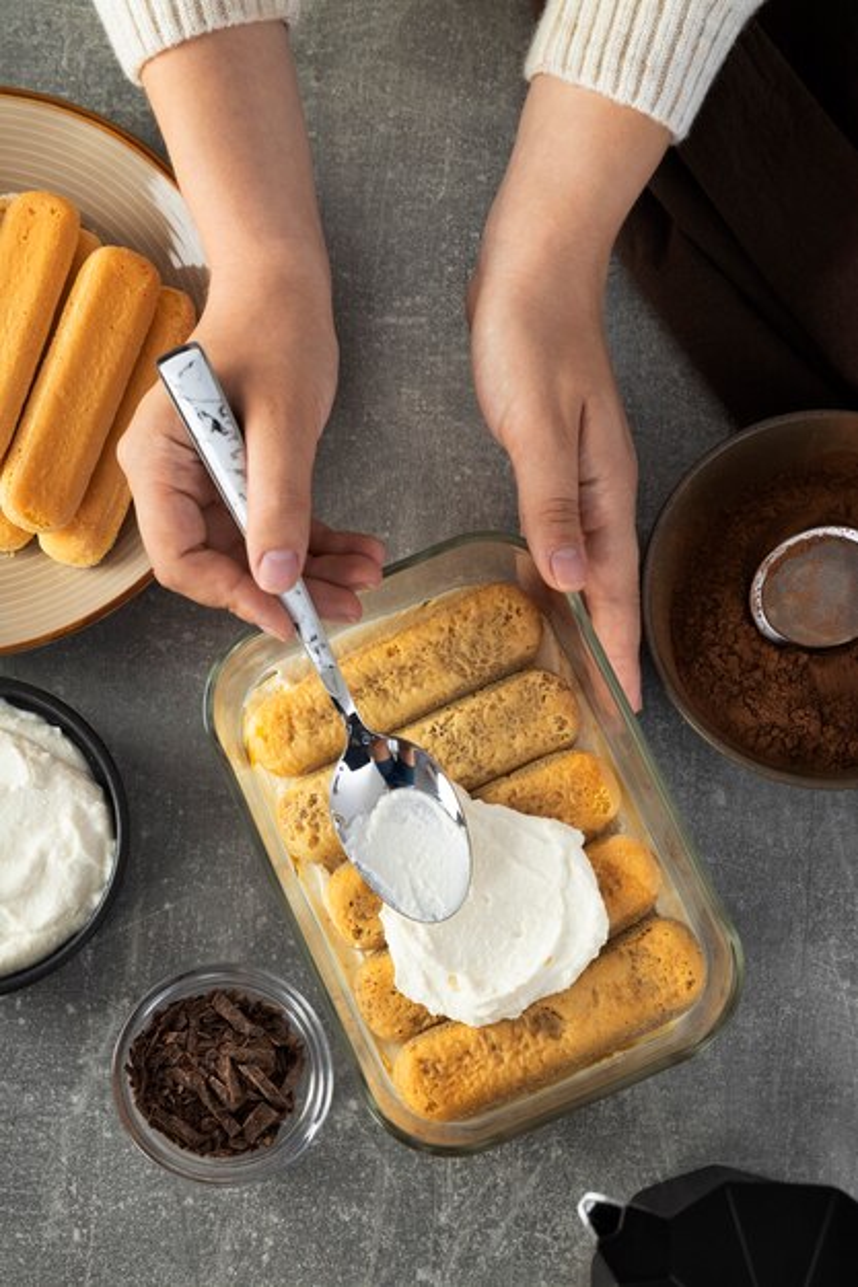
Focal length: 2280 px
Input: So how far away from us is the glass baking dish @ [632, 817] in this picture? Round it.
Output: 0.76 meters
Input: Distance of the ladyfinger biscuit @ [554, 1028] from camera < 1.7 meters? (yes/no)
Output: Yes
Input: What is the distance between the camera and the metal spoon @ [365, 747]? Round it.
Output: 0.72 meters
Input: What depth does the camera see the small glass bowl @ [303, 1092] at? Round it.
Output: 0.77 meters
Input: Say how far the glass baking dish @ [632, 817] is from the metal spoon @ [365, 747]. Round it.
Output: 0.10 meters
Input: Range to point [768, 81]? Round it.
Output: 0.75 meters
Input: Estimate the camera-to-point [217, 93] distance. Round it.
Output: 0.72 meters
